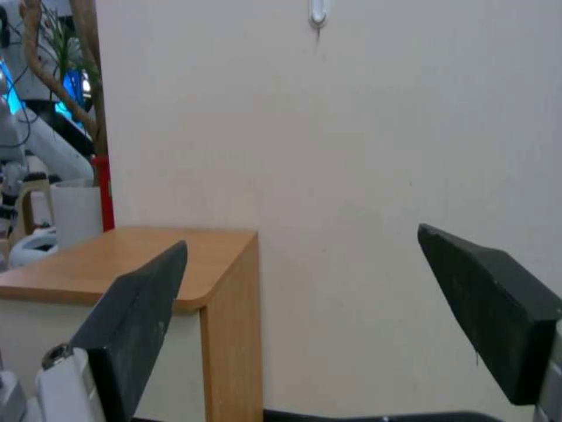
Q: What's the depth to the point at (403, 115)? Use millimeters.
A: It's about 644 mm away.
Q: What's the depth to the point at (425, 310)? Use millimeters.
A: It's about 711 mm away.
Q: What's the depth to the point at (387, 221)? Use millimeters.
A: It's about 690 mm away.
